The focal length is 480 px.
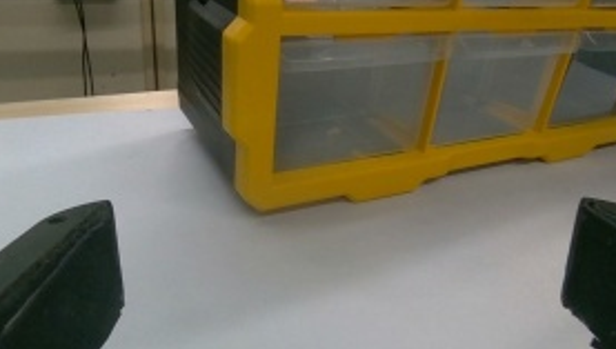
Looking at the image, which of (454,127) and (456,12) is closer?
(456,12)

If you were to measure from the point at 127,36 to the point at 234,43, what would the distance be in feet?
5.779

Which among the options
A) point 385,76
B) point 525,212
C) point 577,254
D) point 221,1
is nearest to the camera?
point 577,254

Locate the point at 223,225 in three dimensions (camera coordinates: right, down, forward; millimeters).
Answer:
(-50, 31, 286)

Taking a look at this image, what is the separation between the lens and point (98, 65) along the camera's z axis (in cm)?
181.5

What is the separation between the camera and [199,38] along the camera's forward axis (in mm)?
309

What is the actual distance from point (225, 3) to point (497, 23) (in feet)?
0.562

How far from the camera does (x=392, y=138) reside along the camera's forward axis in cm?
33.1

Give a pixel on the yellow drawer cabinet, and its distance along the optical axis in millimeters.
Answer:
[445,56], 301 millimeters

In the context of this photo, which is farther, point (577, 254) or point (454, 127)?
point (454, 127)

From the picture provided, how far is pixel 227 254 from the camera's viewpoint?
0.861ft

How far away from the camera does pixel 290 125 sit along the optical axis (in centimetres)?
28.7

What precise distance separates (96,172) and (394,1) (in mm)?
223

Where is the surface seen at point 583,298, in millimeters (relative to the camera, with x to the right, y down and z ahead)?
(52, 23, 91)

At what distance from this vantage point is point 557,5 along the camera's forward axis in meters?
0.341

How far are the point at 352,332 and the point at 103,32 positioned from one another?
182.9 centimetres

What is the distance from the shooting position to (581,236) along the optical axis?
8.9 centimetres

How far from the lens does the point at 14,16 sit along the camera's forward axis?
5.347ft
